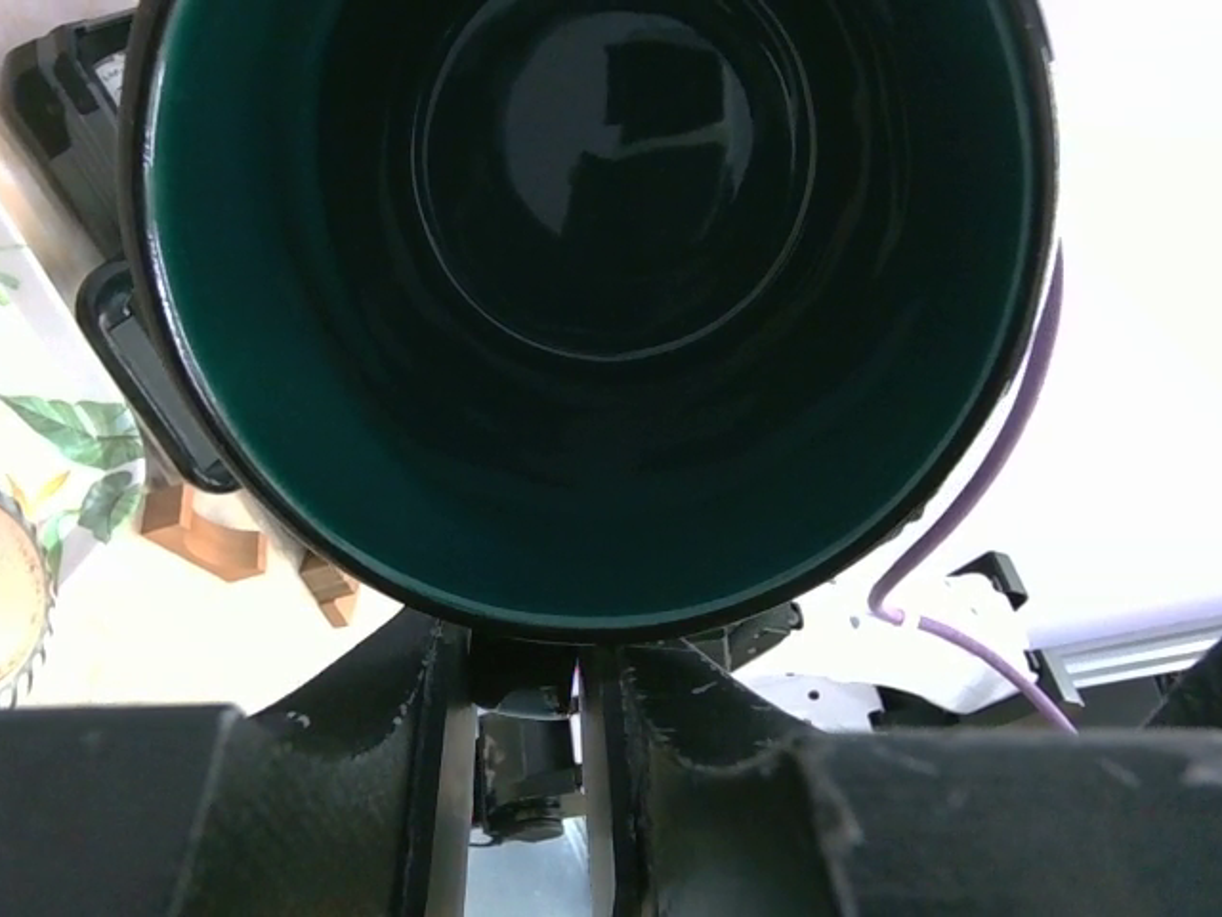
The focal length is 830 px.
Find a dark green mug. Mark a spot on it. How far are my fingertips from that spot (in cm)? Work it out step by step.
Where the fingertips would meet: at (527, 566), depth ≈ 14.9 cm
Dark green mug: at (589, 262), depth ≈ 13.3 cm
Forward = object depth - fingertip depth = 13.3 - 14.9 = -1.6 cm
Right of the fingertips ≈ 1.0 cm
Down from the fingertips ≈ -5.1 cm
Straight-line distance = √(forward² + right² + down²) = √((-1.6)² + 1.0² + (-5.1)²) = 5.4 cm
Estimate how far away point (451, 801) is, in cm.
10.3
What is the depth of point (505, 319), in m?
0.14
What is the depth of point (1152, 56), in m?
0.57
